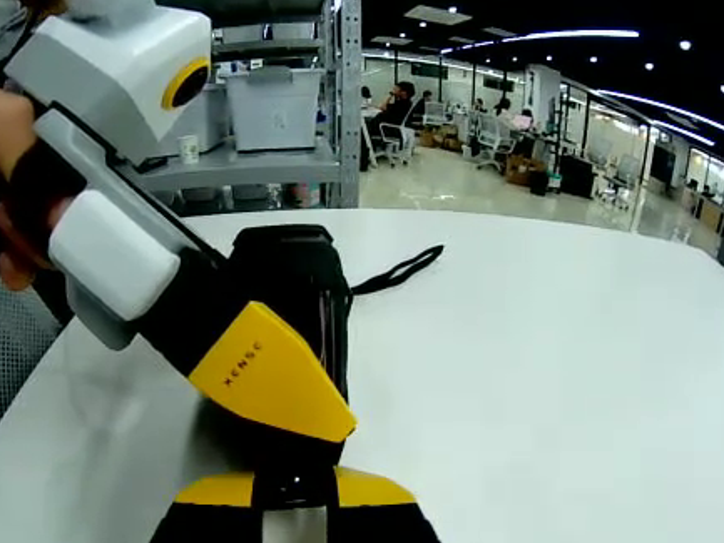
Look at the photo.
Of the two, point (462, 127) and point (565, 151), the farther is point (462, 127).
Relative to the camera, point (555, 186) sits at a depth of 427 cm.
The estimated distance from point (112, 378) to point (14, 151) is 15 cm.
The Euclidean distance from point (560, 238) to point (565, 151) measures 529 cm.
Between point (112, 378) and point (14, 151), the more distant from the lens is point (112, 378).
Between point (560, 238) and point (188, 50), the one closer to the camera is point (188, 50).
